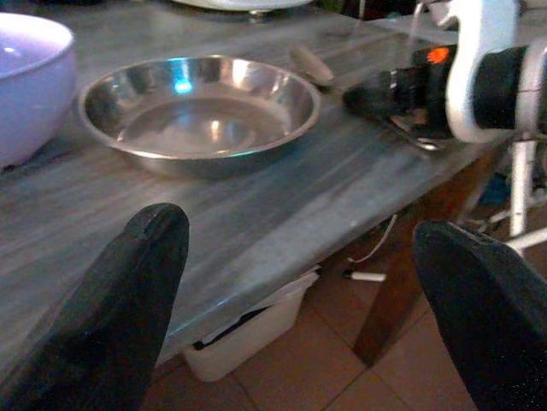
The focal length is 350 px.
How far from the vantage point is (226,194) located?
20.6 cm

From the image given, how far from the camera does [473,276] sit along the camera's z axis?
0.073 metres

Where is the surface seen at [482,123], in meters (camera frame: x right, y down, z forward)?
(0.129, -0.051, 0.215)

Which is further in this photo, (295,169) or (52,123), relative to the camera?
(295,169)

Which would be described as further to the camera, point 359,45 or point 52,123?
point 359,45

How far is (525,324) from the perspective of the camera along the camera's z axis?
5.9 centimetres

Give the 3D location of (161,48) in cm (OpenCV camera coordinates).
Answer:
(-12.6, -17.4, 38.6)

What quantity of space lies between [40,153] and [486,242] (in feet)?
0.811

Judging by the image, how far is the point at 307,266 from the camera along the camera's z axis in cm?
17.9

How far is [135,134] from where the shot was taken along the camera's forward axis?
0.239 meters

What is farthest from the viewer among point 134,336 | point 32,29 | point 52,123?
point 32,29

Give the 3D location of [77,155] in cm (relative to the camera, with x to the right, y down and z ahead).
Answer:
(-12.6, -3.2, 22.3)

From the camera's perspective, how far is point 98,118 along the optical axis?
0.738ft

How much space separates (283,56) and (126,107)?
0.687 feet

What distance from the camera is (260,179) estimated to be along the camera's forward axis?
0.219 meters

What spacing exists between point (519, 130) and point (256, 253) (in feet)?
0.563

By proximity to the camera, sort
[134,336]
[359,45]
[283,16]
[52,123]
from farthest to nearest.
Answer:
1. [283,16]
2. [359,45]
3. [52,123]
4. [134,336]

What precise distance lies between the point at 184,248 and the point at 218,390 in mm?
835

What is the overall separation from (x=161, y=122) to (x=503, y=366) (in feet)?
0.783

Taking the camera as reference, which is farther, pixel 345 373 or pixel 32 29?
pixel 345 373

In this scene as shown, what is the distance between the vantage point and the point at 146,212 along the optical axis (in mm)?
88

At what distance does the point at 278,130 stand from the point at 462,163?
135 millimetres

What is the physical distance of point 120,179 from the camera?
210mm
